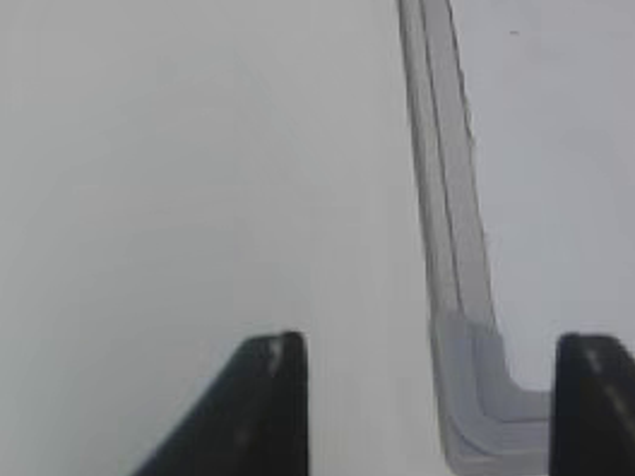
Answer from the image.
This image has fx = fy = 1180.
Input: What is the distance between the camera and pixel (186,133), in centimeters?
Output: 42.7
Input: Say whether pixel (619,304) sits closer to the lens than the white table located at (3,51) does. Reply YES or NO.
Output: YES
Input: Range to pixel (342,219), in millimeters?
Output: 403
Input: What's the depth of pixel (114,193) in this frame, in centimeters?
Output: 41.4
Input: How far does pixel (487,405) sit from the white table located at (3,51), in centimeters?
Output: 22.8
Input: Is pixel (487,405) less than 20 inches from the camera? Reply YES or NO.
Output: YES
